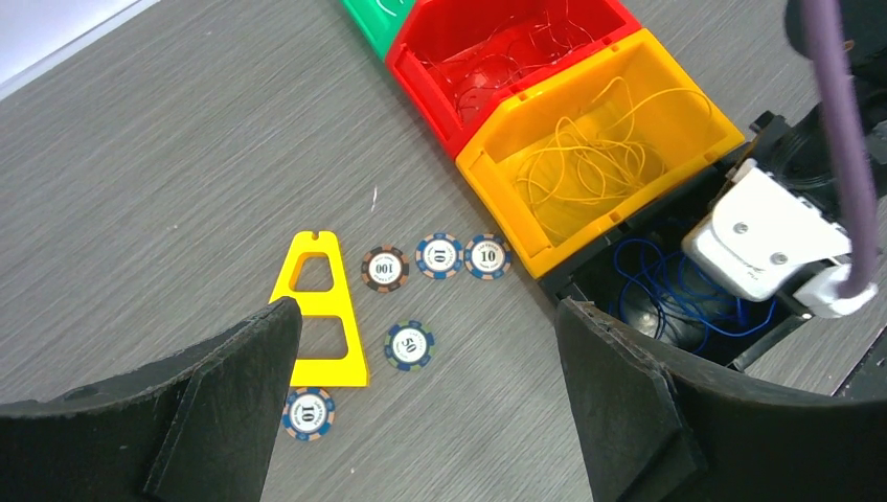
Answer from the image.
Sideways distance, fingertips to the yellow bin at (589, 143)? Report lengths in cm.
13.8cm right.
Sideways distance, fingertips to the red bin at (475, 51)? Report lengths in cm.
3.6cm right.
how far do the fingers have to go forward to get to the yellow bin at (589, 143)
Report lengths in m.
Approximately 0.260m.
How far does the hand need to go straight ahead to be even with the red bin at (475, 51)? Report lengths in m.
Approximately 0.354m.
